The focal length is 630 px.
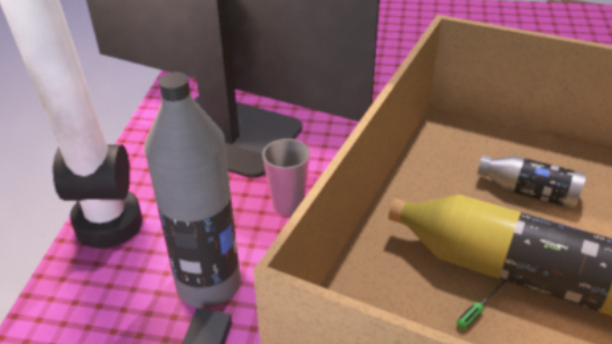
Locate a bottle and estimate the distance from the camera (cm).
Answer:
[534, 179], 91.2 cm

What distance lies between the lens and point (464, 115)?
1108 millimetres

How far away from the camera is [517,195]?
3.120 feet

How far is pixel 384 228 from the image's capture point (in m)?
0.900

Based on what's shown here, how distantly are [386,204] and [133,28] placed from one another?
0.498 metres

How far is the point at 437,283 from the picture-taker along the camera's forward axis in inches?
32.34

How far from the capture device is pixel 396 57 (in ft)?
4.164

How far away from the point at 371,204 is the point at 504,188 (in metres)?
0.193

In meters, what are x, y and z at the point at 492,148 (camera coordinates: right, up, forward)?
(0.298, 0.036, 1.036)

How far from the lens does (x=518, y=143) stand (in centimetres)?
104.6

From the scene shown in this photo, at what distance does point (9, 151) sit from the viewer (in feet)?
7.582

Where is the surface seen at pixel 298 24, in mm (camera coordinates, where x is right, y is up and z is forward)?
(-11, 202, 876)

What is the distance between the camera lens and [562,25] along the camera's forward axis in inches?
53.33
